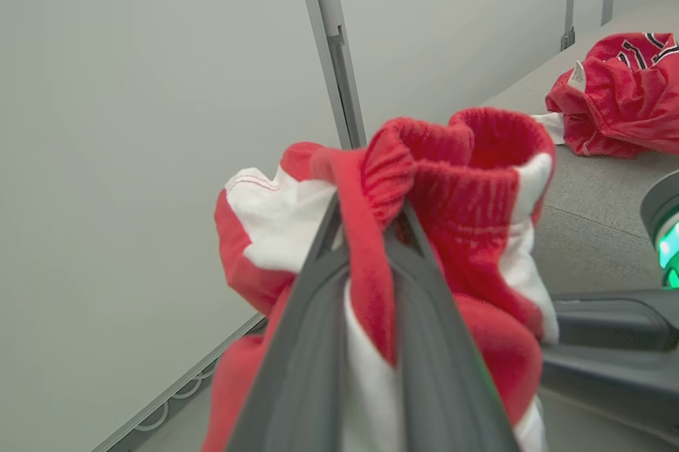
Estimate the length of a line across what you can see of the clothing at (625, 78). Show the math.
Actual size ≈ 14.9 cm
Edge pixels: (623, 33), (631, 157)
Size in pixels = √((631 − 623)² + (157 − 33)²) = 124 px
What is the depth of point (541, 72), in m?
0.753
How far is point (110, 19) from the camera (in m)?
0.473
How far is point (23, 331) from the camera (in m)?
0.474
